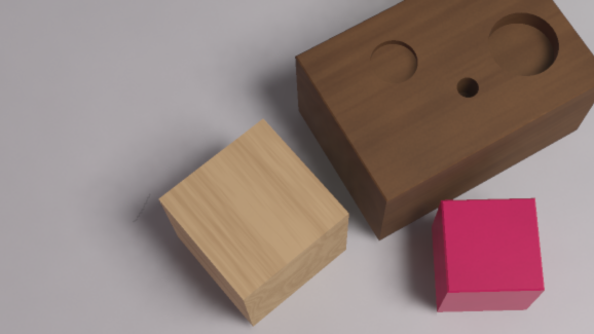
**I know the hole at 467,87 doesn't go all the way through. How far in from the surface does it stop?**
0.012 m

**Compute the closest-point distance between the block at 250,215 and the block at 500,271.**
0.033 m

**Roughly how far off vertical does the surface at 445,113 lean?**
90°

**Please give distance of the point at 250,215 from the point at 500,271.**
0.089 m

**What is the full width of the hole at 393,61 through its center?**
0.017 m

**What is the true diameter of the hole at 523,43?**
0.026 m

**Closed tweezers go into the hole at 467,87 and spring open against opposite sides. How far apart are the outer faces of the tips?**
0.008 m

